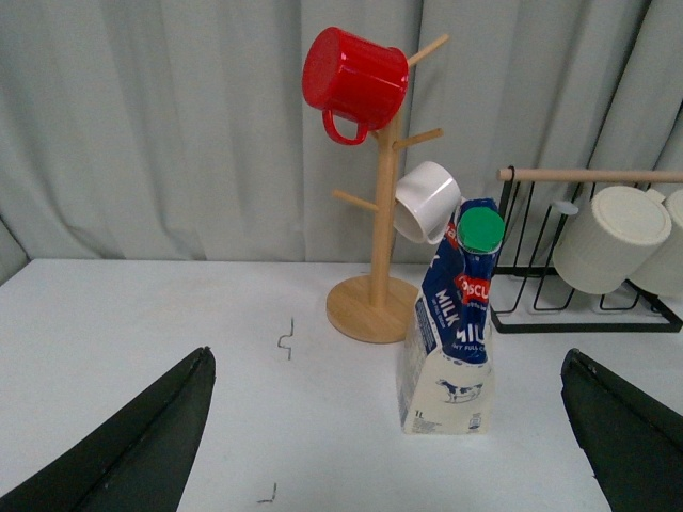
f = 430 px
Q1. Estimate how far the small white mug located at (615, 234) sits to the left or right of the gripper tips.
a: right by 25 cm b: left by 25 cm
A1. a

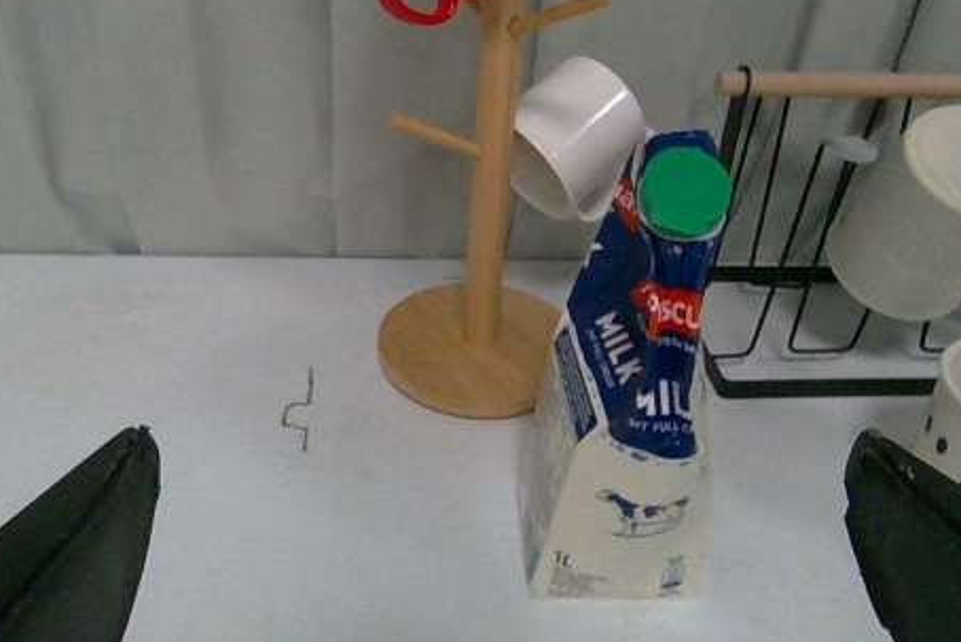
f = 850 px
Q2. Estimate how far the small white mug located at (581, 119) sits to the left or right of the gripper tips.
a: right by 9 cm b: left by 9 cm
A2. a

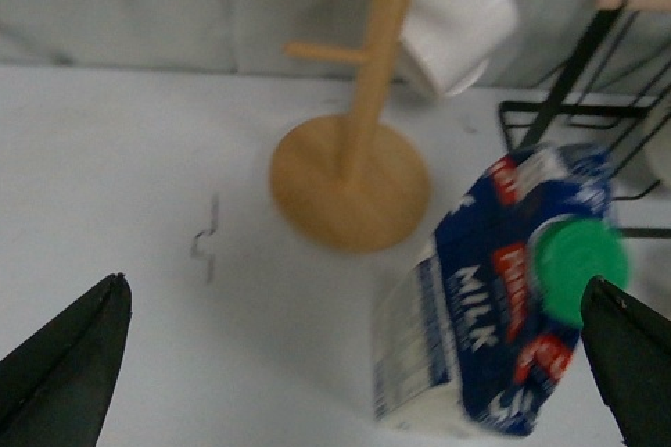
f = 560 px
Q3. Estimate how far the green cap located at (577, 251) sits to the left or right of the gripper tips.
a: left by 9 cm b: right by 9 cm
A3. b

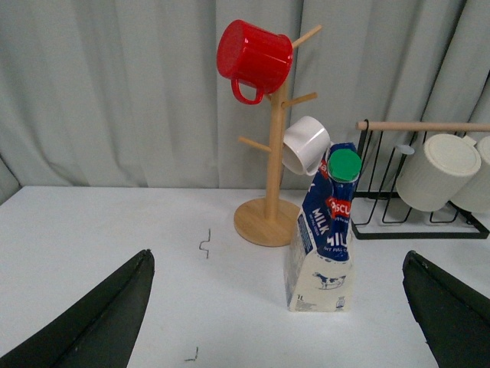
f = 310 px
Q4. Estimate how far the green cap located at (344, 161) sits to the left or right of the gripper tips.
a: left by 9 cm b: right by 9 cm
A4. b

